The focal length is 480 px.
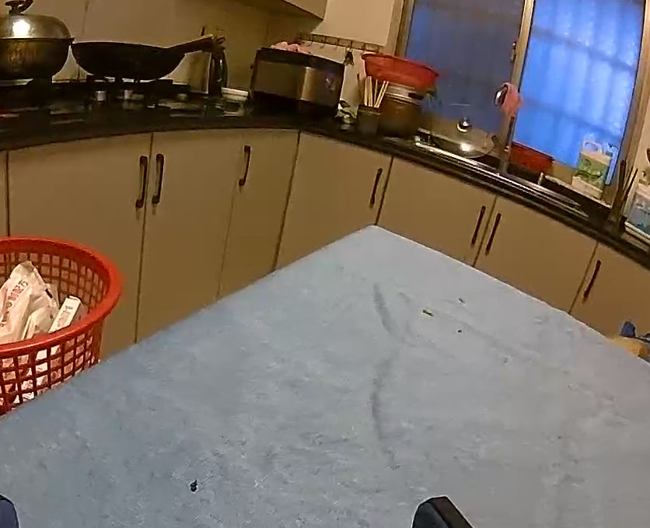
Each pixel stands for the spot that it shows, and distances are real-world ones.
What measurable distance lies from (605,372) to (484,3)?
1.967 meters

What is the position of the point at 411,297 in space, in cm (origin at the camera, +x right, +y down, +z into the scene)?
(9.5, 3.4, 51.5)

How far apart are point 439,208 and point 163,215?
2.937 ft

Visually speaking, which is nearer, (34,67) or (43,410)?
(43,410)

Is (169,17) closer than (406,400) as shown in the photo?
No

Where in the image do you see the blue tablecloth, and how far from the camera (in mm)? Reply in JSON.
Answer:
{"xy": [302, 445], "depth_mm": 259}

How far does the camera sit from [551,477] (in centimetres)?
29.5

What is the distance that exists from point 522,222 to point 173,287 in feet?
3.686

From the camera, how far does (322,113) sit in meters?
1.747

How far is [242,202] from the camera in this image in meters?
1.530

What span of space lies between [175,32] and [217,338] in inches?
68.12

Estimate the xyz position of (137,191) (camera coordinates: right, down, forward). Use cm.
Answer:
(-43.6, -18.5, 107.2)

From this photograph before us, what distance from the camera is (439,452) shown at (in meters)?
0.288

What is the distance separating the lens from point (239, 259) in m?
1.652

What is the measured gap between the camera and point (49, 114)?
33.58 inches

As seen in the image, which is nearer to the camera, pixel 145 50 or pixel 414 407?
pixel 414 407

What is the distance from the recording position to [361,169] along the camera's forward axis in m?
1.664

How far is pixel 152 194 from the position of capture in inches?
44.26
